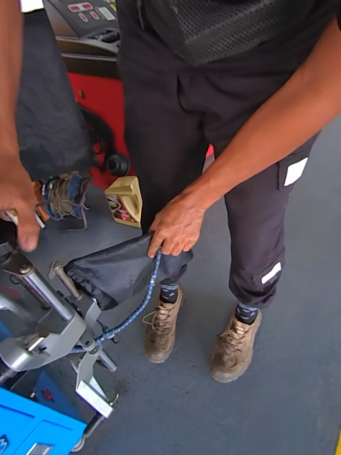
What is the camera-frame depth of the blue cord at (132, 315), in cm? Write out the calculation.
Opposite edges: (160, 250), (70, 353)
Actual size across the view ≈ 27.3 cm
Apparent size = √((160 - 70)² + (353 - 250)²) = 137 px
Focal length ≈ 240 px
Depth = focal length × actual size / apparent size = 240 × 27.3 / 137 = 47.8 cm
